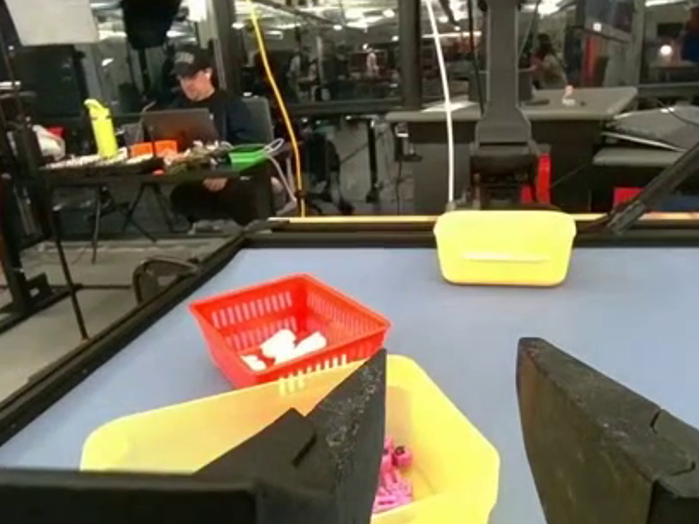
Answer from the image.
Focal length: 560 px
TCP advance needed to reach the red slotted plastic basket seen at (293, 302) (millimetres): 388
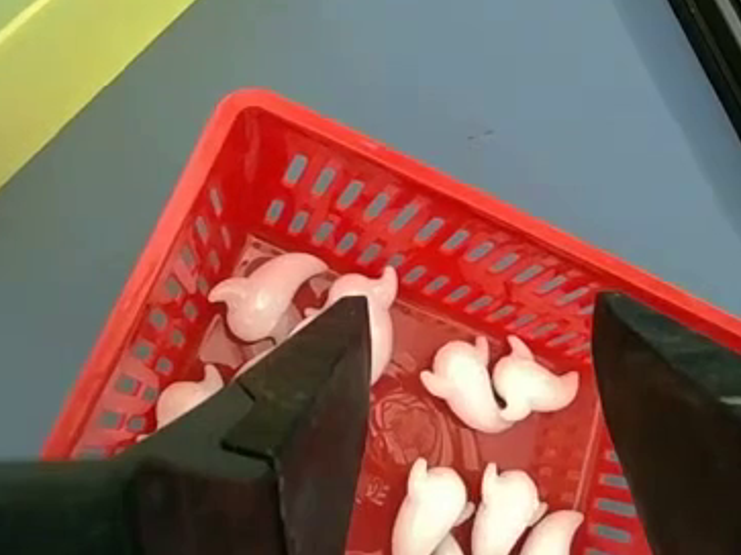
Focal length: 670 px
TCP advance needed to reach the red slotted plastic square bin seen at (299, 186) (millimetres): 58
